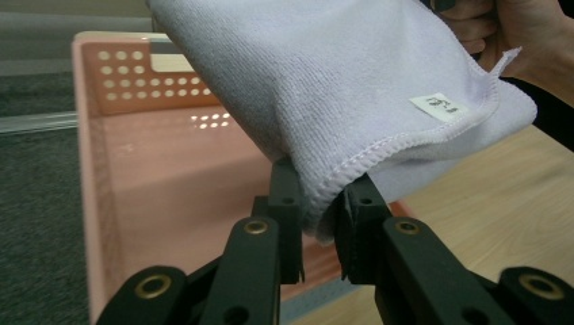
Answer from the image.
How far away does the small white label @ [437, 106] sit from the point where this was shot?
11.6 centimetres
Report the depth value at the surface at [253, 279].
5.3 centimetres
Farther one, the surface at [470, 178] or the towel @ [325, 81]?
the surface at [470, 178]
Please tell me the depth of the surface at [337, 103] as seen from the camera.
9.6 centimetres
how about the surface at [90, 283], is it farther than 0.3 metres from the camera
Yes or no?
no
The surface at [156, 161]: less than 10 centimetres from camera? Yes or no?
no
